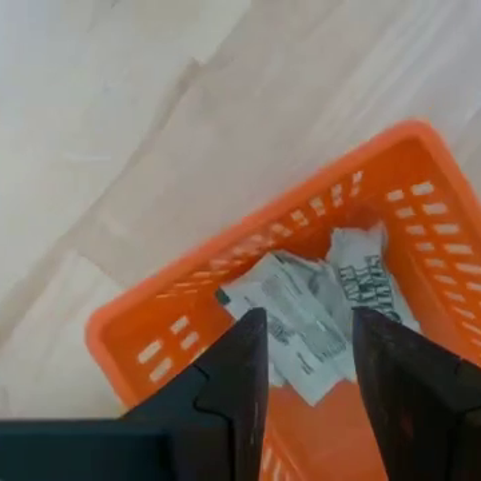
Question: Looking at this photo, what's the depth of the orange bin at (x=464, y=273), in cm?
Answer: 13.7

Question: what correction lines the end effector up with the orange bin at (x=464, y=273)? horizontal and vertical
[cm]
Answer: right: 5.3, up: 0.0

